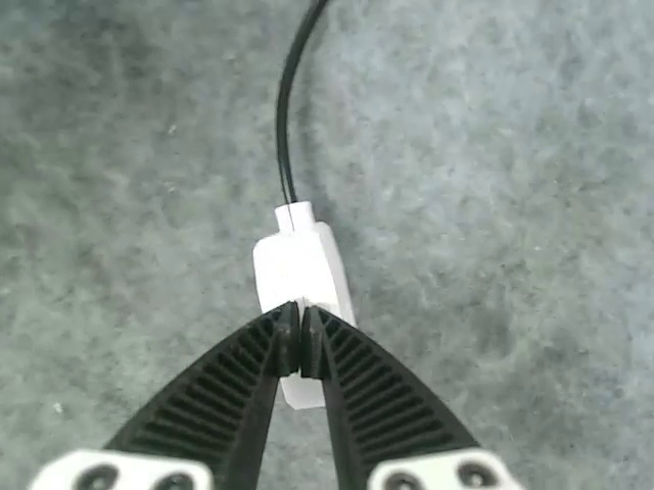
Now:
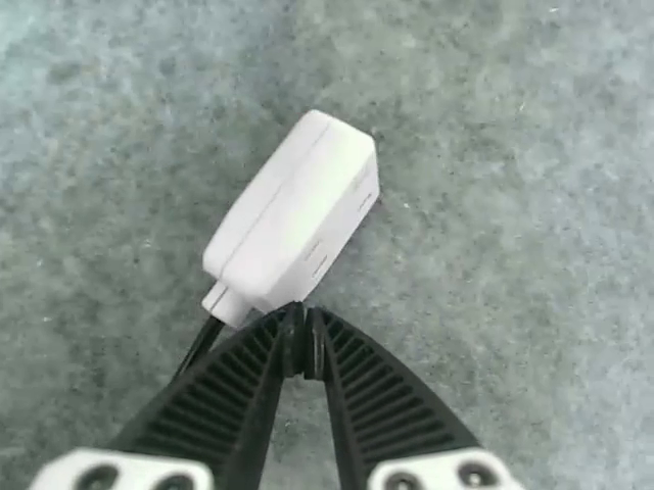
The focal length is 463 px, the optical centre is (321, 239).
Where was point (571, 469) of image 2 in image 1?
[470, 177]
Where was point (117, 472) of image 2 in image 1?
on the gripper
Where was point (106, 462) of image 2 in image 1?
on the gripper
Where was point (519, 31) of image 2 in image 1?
out of view
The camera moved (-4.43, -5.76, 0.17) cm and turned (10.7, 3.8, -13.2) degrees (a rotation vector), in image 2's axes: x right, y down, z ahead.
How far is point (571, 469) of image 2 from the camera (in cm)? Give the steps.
Same point in image 1: (470, 177)
Lens distortion: small
Without the rotation = (470, 177) rotated by (-10.7, -3.8, 13.2) degrees = (437, 295)
Parallax in y = 295 - 469 = -174 px
Pixels from centre = 295 - 239 = 56 px
Depth = (focal length * move down - pixels from centre * move ahead) / parallax = (463 * (-5.76) - 56 * 0.17) / (-174) = (-2666.88 - 9.52) / (-174) = -2676.4 / (-174) = 15.4 cm
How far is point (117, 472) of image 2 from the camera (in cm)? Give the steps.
Same point in image 1: it moves with the camera, so can't triangulate
Depth ~ 7.1 cm
